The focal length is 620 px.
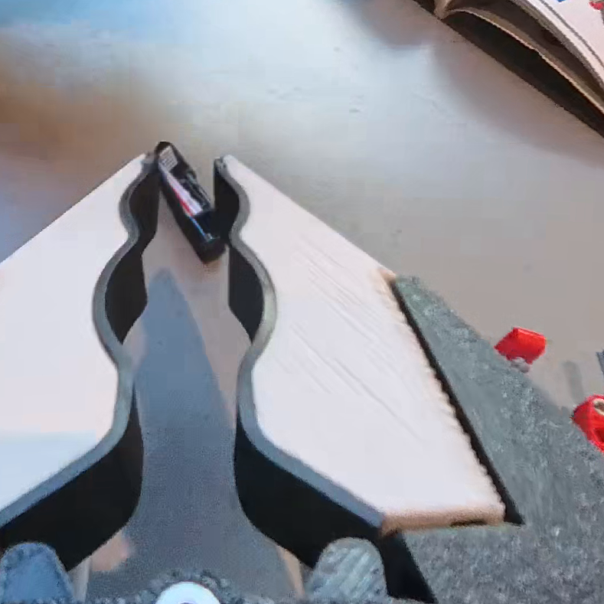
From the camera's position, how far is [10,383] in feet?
0.245

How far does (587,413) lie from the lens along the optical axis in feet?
0.634

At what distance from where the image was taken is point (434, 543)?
69mm

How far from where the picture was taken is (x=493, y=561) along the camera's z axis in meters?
0.068

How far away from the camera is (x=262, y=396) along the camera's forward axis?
8.0 centimetres

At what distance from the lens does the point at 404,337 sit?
91 millimetres

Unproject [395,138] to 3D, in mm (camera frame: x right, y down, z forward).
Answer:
(38, -73, 273)

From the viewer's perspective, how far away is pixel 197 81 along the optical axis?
0.261 m

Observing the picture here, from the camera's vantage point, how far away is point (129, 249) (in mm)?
99

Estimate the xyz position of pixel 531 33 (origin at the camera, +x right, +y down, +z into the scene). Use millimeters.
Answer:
(108, -132, 309)

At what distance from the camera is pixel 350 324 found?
0.302ft
